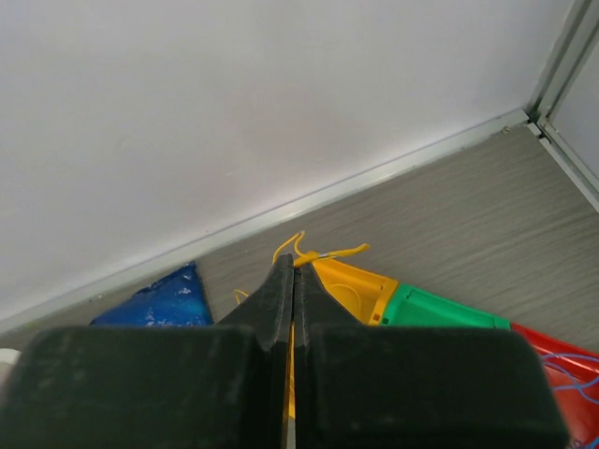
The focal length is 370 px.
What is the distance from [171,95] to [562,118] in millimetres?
510

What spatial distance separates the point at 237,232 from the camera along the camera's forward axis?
1.846 ft

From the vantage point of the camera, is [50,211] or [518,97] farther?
[518,97]

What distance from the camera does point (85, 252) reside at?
52.2cm

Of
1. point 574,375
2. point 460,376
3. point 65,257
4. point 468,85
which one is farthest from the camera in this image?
point 65,257

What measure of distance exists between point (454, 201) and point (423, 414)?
50.6cm

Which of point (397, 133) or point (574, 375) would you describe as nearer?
point (574, 375)

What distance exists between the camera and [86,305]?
56.6 cm

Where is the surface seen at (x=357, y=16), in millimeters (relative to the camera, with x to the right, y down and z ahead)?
(52, -192, 336)

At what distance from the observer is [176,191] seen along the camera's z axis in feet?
1.53

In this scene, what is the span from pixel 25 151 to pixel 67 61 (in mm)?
114

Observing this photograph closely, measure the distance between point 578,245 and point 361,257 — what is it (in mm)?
259

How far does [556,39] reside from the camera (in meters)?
0.44

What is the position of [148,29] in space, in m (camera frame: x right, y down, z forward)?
(-0.122, -0.156, 0.290)

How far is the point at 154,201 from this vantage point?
0.47 m

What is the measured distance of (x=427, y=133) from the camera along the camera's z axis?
526 millimetres

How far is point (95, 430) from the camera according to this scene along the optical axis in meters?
0.03

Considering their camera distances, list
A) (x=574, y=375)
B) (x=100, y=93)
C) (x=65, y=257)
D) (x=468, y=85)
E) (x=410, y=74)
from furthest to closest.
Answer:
1. (x=65, y=257)
2. (x=468, y=85)
3. (x=410, y=74)
4. (x=574, y=375)
5. (x=100, y=93)

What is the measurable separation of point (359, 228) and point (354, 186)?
7.2 cm

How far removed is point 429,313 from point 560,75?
359 mm

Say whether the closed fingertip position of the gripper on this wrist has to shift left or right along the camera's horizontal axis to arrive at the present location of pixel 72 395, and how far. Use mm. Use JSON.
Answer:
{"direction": "left", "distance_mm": 17}

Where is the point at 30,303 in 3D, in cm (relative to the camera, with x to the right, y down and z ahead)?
(-44.0, 12.9, 59.0)

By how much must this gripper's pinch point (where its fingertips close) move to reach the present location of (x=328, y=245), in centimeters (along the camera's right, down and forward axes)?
(4.0, 1.2, 36.0)

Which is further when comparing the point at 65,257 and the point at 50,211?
the point at 65,257

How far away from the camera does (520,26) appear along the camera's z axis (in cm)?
40.6

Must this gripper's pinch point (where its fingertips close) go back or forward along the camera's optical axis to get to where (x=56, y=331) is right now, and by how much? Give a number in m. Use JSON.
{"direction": "back", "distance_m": 0.114}

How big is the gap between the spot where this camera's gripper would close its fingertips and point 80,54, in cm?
27.3
